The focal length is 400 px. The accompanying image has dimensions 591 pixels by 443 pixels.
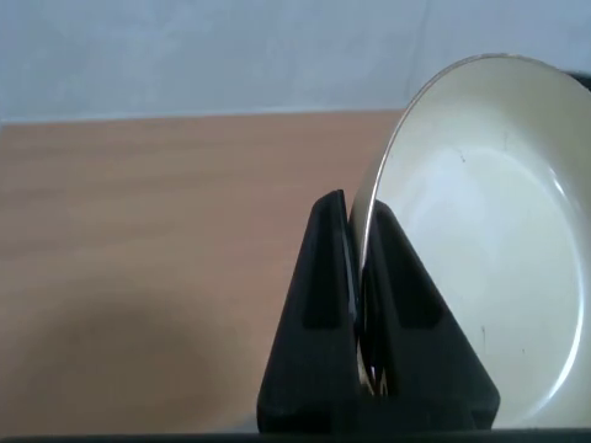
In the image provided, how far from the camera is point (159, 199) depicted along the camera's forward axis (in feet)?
1.736

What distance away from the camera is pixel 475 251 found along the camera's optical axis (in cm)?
15.5

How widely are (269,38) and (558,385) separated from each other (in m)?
0.699

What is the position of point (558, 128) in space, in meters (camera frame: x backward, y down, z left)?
(-0.165, -0.040, -0.113)

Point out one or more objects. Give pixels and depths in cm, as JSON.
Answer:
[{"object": "cream plate", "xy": [520, 222], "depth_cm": 16.6}]

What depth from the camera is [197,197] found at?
1.783ft

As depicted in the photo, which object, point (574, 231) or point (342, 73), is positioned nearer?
point (574, 231)

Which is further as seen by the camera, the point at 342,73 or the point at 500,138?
the point at 342,73

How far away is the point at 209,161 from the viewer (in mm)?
607

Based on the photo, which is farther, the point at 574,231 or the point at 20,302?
the point at 20,302

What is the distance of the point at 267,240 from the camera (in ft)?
1.637

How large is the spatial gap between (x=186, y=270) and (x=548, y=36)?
913mm

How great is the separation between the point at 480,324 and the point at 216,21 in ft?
2.205

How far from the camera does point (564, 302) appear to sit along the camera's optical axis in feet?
0.552

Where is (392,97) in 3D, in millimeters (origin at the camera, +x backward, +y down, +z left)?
(-856, -266, -208)

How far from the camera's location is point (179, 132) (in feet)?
2.128

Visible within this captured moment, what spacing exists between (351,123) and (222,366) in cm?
56.5

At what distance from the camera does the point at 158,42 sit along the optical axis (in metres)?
0.668
